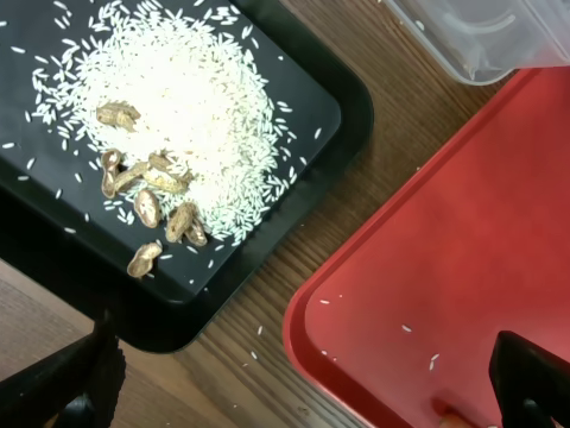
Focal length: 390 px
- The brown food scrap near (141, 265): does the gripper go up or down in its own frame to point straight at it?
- down
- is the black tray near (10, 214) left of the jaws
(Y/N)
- Y
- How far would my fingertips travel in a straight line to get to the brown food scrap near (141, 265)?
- approx. 17.5 cm
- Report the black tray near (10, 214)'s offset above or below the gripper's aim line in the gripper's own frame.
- 2.4 cm down
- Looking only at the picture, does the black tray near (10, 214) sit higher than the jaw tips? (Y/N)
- Y
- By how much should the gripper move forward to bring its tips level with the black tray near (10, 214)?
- approx. 12.6 cm
